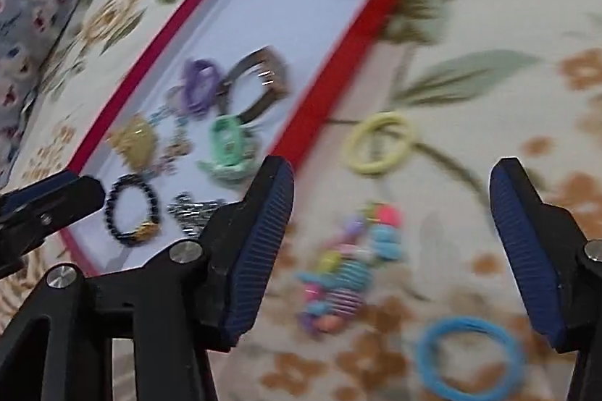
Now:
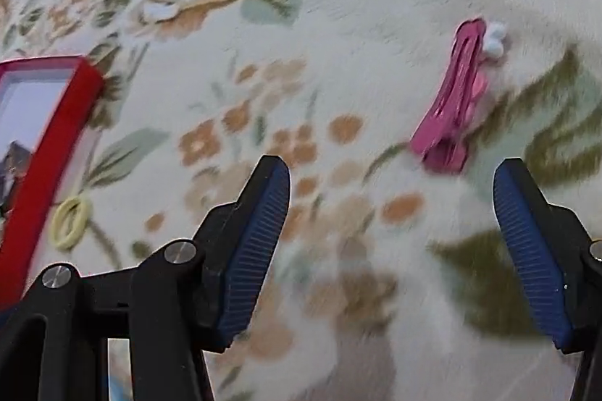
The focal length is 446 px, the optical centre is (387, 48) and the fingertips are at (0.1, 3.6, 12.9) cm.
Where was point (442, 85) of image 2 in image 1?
out of view
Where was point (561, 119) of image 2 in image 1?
out of view
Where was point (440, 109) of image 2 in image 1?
out of view
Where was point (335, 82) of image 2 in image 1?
out of view
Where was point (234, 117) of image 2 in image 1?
out of view
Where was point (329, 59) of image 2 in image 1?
out of view
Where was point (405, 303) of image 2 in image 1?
out of view
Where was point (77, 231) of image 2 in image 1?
[398, 153]
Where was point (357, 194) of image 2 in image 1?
out of view
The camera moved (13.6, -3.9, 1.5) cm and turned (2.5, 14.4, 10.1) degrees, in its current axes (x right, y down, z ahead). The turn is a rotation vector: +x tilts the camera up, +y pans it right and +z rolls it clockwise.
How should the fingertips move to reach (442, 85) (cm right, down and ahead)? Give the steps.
In image 1: out of view, so can't triangulate
Depth ≈ 15.8 cm
Right of the camera = (x - centre x) * depth / focal length = (442 - 387) * 15.8 / 446 = 1.9 cm
Down from the camera = (y - centre y) * depth / focal length = (85 - 48) * 15.8 / 446 = 1.3 cm
Offset = (right, down, depth) - fingertips = (1.9, 1.3, 15.8) - (0.1, 3.6, 12.9) = (1.8, -2.3, 2.9) cm
Would the fingertips close on that exact spot? no
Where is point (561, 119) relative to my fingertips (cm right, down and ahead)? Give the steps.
In image 1: out of view, so can't triangulate
Depth ≈ 13.7 cm
Right of the camera ≈ 5.7 cm
Down from the camera ≈ 2.3 cm
Offset = (right, down, depth) - fingertips = (5.7, 2.3, 13.7) - (0.1, 3.6, 12.9) = (5.6, -1.3, 0.8) cm
Would the fingertips close on that exact spot? no
